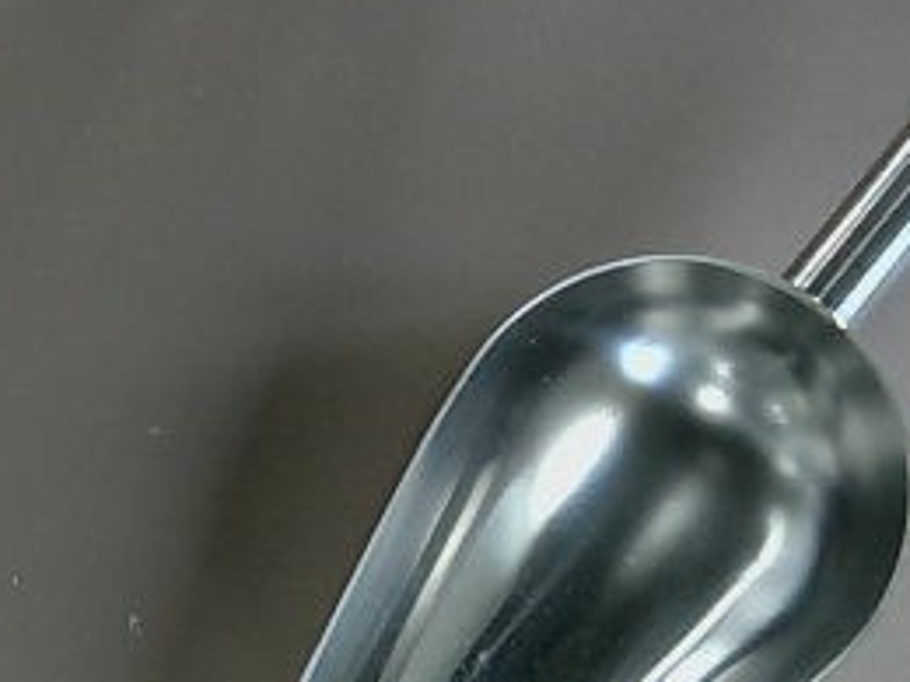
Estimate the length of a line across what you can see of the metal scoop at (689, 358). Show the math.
True span ≈ 8.0 cm
Endpoints: (573, 281), (905, 502)
Span in pixels = √((905 − 573)² + (502 − 281)²) = 399 px
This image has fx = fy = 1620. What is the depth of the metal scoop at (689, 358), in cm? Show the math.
Depth = focal length × true span ÷ span in pixels = 1620 × 8.0 ÷ 399 = 32.5 cm
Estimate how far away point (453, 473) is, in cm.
33.3
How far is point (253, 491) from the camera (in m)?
0.357
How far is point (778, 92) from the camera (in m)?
0.372
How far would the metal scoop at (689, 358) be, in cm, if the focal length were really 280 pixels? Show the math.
Depth = focal length × true span ÷ span in pixels = 280 × 8.0 ÷ 399 = 5.6 cm
